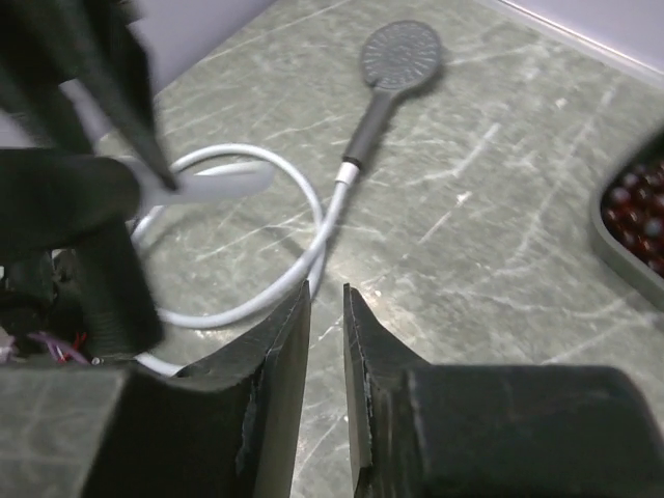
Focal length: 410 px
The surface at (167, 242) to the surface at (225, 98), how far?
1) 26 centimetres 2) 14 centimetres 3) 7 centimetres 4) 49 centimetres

1)

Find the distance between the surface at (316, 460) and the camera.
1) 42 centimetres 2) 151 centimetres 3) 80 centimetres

1)

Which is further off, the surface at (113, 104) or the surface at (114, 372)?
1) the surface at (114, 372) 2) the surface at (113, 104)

2)

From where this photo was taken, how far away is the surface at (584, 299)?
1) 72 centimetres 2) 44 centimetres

2)

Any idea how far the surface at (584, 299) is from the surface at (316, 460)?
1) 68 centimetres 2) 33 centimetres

2)

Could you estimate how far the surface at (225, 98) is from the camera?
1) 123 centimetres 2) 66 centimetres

2)

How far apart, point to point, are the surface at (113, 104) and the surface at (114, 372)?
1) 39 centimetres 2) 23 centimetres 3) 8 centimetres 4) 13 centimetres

4)

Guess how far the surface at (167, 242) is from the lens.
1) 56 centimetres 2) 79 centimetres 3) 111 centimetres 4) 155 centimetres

1)

